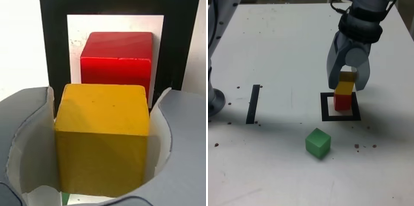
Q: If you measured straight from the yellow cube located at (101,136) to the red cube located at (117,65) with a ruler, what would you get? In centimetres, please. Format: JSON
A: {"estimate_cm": 6.0}
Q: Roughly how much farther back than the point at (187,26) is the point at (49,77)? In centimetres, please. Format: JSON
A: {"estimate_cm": 3.3}
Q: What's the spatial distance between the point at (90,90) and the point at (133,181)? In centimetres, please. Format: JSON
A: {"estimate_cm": 4.7}
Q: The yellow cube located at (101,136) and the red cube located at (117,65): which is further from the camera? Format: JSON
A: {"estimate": "red cube"}
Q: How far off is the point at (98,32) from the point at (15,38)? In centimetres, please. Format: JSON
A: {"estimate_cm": 6.1}
